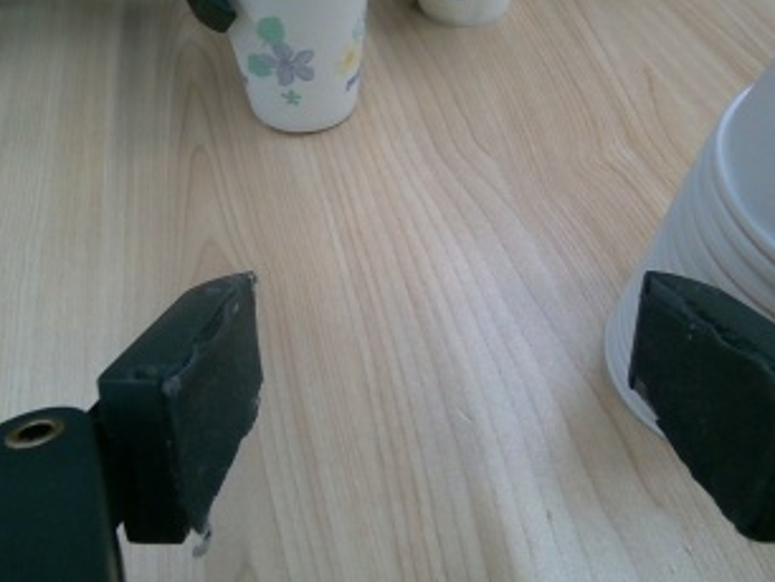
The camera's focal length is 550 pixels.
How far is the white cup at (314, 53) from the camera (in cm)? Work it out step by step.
Real span ≈ 5.4 cm
Edge pixels: (234, 53), (360, 53)
Span in pixels = 360 − 234 = 126 px
Depth = focal length × real span ÷ span in pixels = 550 × 5.4 ÷ 126 = 23.6 cm
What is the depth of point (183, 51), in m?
0.304
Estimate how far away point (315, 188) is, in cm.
24.7
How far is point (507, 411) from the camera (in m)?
0.189
